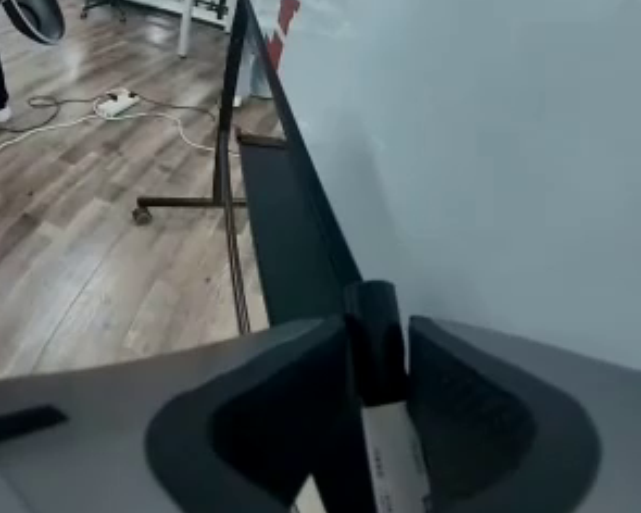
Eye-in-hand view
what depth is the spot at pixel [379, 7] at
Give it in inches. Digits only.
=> 5.6
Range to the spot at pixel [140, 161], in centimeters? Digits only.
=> 166.1
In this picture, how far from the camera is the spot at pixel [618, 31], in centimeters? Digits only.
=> 4.8
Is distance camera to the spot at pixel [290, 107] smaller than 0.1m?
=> no
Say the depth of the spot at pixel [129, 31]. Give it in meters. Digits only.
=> 2.604
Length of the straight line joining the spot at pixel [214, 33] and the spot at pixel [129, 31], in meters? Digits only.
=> 0.893
